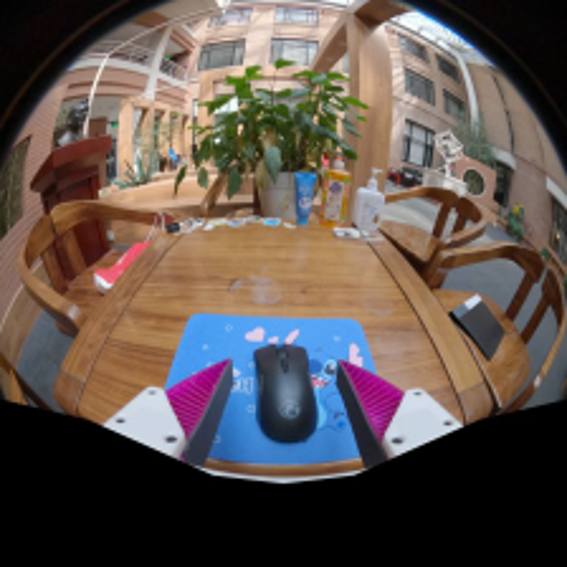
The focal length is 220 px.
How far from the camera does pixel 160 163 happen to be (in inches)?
188.83

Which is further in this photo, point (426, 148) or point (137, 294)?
point (426, 148)

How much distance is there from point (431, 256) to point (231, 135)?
3.590 feet

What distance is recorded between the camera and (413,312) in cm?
34.9

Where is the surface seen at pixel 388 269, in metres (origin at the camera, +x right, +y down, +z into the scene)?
(0.239, -0.030, 0.467)

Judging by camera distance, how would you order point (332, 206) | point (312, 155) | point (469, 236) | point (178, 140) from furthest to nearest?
point (178, 140) > point (312, 155) > point (469, 236) > point (332, 206)

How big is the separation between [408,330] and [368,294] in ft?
0.340

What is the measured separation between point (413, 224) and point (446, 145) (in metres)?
3.769

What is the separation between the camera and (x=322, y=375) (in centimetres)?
24.7

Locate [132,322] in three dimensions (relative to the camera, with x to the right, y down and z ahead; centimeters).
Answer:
(-24.4, 6.5, 29.3)

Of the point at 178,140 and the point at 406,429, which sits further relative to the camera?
the point at 178,140

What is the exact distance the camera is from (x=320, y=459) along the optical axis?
0.161 meters

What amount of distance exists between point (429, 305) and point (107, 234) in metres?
2.085

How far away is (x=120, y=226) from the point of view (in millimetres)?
1699

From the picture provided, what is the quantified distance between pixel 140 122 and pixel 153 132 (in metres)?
0.585

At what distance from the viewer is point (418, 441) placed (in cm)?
5.5

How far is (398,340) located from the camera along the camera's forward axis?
296 mm

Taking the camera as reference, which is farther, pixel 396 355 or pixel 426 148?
pixel 426 148

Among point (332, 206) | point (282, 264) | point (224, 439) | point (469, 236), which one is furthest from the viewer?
point (469, 236)

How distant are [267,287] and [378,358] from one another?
0.221 meters

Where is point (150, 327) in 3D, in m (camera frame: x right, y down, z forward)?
(-0.204, 0.069, 0.290)

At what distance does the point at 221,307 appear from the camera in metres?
0.342

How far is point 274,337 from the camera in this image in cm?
29.5
